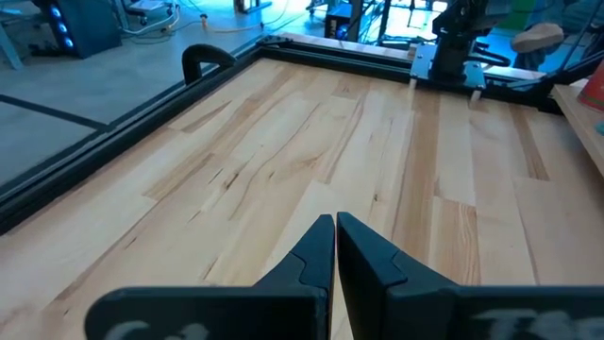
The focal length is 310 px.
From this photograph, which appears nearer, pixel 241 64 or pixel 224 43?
pixel 241 64

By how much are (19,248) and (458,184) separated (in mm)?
437

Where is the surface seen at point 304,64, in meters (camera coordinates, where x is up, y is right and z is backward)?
(0.218, -0.001, -0.615)

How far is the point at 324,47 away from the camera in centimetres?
65.6

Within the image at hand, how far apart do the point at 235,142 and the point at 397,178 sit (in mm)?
209

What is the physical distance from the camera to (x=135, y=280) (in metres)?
0.245

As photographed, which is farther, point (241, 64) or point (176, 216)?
point (241, 64)

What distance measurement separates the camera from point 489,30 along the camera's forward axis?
0.495m

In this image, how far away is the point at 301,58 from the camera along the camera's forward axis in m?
0.614

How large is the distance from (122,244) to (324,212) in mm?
188

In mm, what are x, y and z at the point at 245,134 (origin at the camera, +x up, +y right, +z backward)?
(52, -80, -414)

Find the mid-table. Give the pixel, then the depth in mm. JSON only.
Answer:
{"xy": [316, 203], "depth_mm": 320}

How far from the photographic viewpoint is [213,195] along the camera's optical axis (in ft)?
1.057

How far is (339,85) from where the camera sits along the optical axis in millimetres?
546

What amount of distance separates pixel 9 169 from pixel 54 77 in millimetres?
1243

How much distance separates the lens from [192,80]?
0.569 meters

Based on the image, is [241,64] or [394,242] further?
[241,64]

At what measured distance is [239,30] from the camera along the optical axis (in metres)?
3.493
